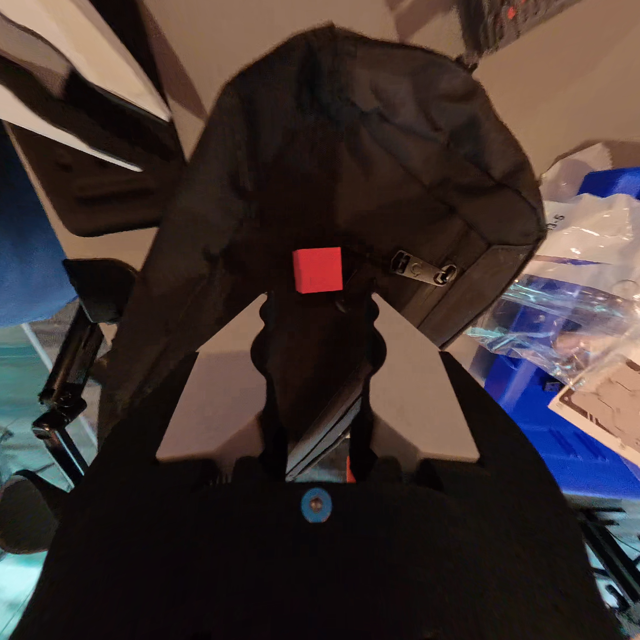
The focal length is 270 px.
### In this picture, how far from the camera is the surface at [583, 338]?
0.17 meters.

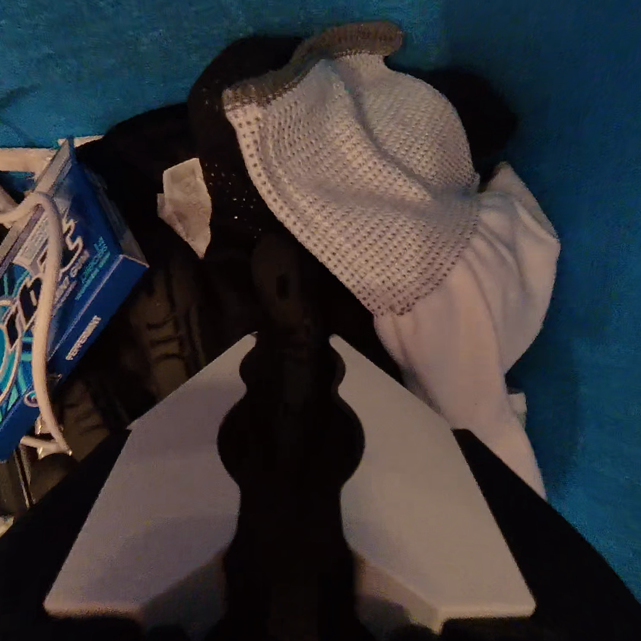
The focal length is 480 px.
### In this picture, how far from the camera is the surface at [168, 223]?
0.17 meters.

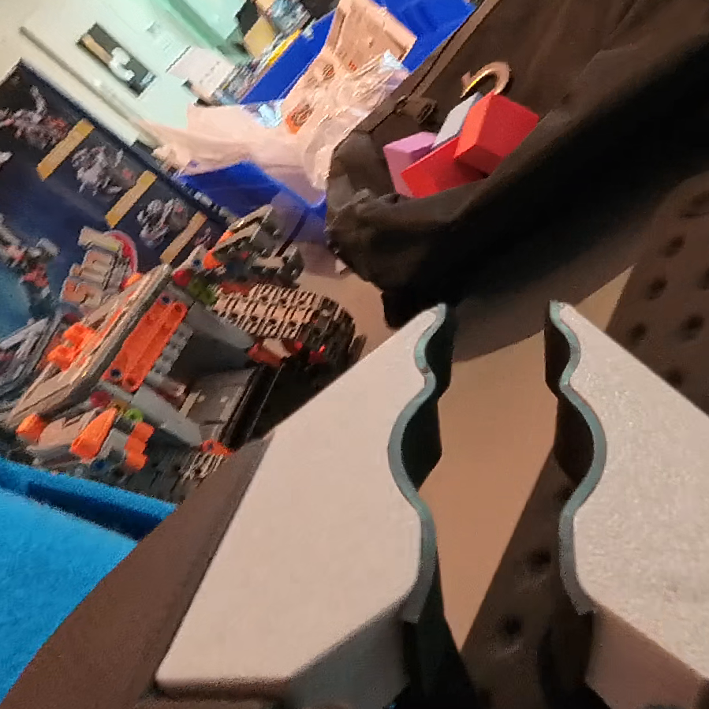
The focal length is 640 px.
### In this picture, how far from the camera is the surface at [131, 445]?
0.32 meters.

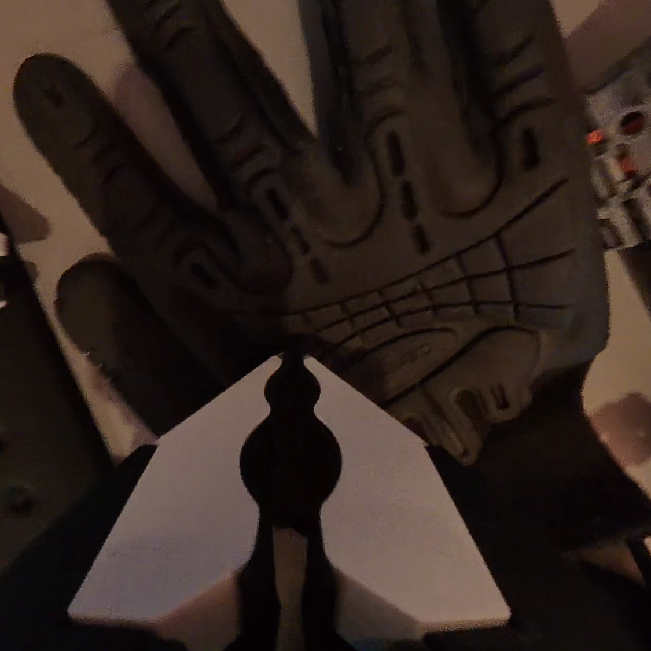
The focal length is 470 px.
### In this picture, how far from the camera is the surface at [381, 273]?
0.13 meters.

